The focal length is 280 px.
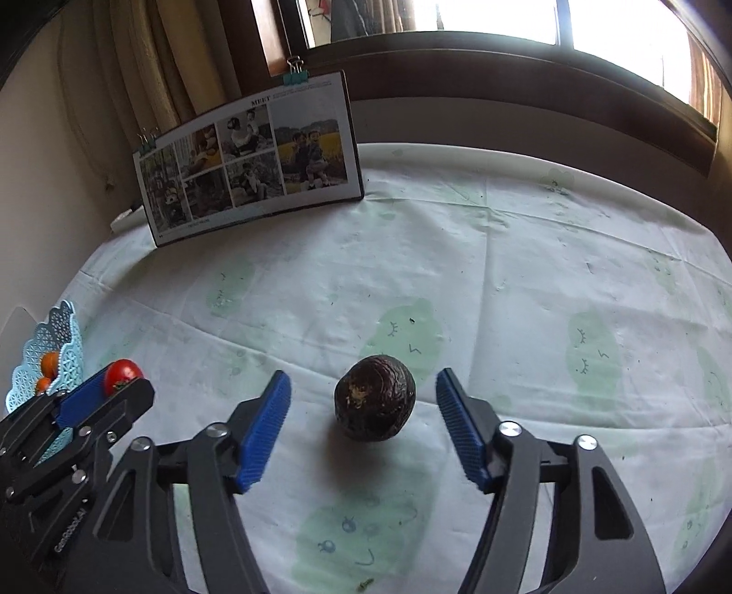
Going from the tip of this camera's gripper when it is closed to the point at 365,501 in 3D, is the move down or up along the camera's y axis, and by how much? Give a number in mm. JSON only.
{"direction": "down", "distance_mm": 55}

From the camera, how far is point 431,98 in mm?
470

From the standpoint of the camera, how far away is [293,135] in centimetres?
24.6

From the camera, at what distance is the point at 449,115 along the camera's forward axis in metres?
0.48

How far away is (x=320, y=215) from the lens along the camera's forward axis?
0.27m

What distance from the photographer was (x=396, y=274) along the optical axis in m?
0.20

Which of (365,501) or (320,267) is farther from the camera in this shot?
(320,267)

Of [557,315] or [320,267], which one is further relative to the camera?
[320,267]

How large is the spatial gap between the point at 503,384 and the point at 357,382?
0.255ft

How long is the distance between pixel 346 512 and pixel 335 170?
0.934 ft

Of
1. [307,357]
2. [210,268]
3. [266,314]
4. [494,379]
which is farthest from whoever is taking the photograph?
[210,268]

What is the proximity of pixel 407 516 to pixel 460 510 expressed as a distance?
0.02 meters

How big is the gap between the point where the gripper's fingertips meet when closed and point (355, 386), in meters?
0.009

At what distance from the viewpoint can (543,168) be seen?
0.835ft

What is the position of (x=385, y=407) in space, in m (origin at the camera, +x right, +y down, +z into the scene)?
(0.009, 0.044, 0.111)

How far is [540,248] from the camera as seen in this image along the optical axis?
7.57 inches

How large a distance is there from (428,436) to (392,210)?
0.20m

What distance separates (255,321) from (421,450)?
138 millimetres

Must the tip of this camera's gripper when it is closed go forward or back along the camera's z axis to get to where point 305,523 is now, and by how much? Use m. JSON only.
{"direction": "back", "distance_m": 0.030}

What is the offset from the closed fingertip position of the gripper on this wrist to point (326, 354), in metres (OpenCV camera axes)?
(-0.023, -0.005, 0.034)

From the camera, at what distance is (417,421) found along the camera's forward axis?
0.13 meters

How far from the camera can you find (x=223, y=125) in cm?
23.6

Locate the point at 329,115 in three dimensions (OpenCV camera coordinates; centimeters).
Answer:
(-3.5, -18.6, 23.6)

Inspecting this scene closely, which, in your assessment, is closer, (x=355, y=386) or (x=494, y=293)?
(x=355, y=386)

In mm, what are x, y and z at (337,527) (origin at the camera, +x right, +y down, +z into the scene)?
(-12, 103, 97)

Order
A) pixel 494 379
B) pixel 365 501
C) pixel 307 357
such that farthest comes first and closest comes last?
pixel 307 357, pixel 494 379, pixel 365 501

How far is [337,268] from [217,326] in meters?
0.10
